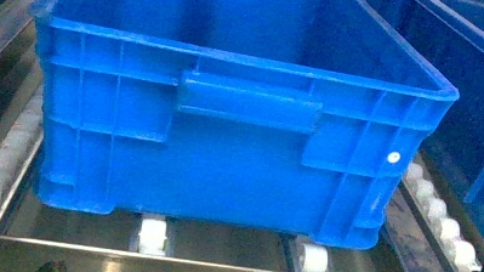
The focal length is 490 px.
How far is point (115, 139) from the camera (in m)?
0.38
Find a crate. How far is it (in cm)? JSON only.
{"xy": [226, 85], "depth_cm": 33.7}
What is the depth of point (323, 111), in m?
0.36
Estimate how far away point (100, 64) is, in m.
0.34
